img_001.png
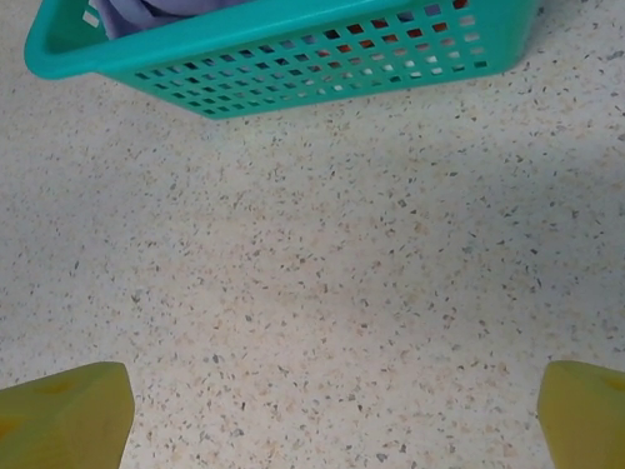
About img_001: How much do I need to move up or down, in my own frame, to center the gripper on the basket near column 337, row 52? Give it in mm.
36 mm up

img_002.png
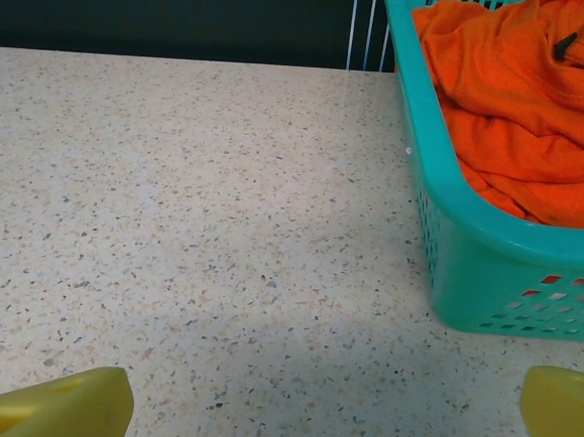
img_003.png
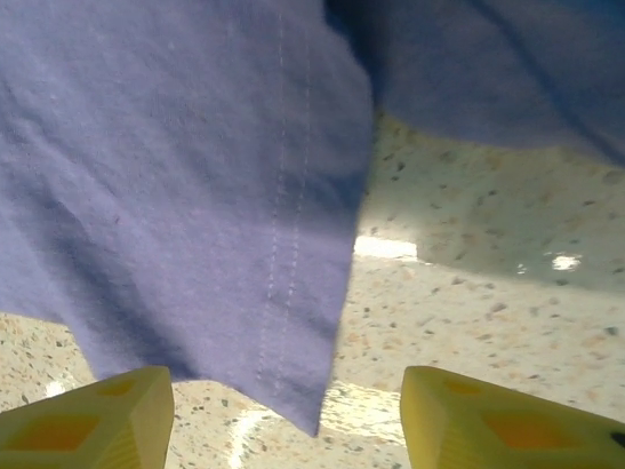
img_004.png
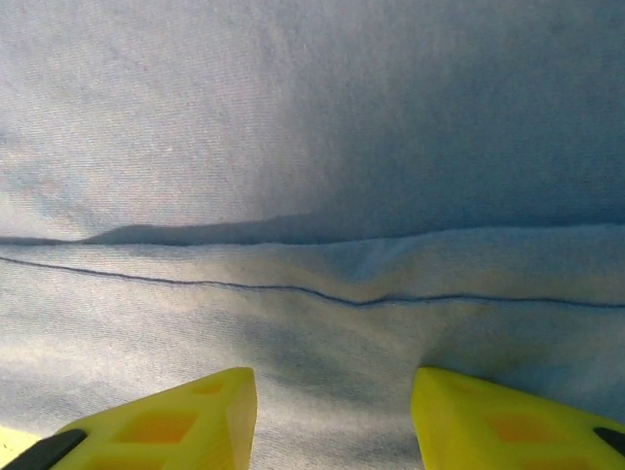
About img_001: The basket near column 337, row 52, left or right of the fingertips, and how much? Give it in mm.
3 mm right

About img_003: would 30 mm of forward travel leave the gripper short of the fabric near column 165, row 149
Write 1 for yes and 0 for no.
1

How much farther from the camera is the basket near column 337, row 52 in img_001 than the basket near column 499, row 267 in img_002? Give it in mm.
79 mm

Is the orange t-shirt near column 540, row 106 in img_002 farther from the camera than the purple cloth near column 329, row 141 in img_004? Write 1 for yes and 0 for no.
1

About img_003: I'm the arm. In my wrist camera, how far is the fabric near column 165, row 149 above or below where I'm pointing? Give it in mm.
34 mm up

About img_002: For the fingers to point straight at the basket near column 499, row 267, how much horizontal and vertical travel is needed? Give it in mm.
62 mm right / 2 mm up

